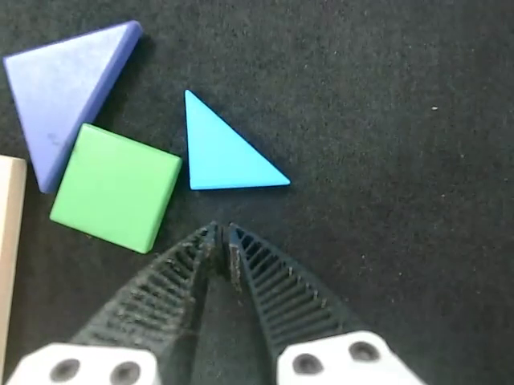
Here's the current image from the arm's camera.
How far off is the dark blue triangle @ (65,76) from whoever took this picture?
12.9cm
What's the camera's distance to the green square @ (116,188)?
13.1cm
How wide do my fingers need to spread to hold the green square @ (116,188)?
3.8cm
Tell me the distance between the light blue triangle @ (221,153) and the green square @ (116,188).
4.0cm
